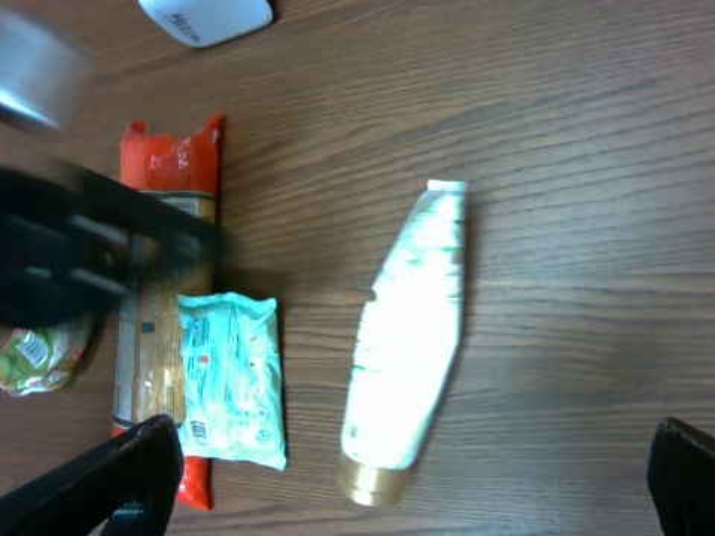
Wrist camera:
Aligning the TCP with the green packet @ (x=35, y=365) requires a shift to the left.
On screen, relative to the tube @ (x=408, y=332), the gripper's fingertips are lower.
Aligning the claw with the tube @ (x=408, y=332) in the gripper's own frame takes 4 mm to the left and 95 mm down.
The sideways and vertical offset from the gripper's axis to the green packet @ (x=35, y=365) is 320 mm to the left and 173 mm down.
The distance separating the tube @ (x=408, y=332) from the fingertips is 212 mm.
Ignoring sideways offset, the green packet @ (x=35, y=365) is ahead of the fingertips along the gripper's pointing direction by 258 mm.
